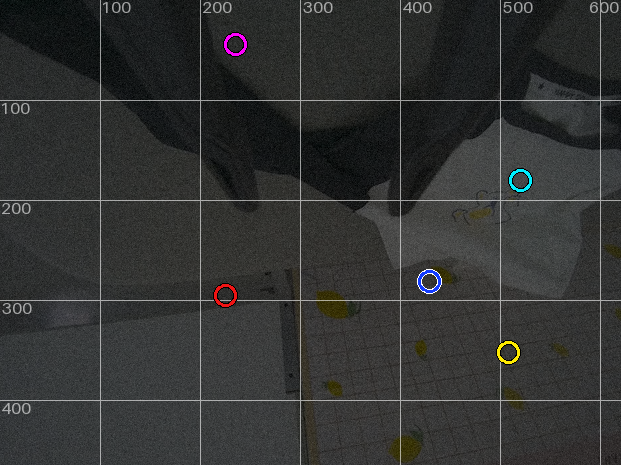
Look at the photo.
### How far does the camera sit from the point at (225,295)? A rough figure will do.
1124 millimeters.

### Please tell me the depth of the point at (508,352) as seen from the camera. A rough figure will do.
781 millimeters.

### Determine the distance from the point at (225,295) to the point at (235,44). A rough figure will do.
1006 millimeters.

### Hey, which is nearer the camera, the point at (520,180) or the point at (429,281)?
The point at (520,180).

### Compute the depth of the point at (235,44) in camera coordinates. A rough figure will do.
204 millimeters.

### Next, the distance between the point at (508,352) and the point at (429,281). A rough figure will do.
264 millimeters.

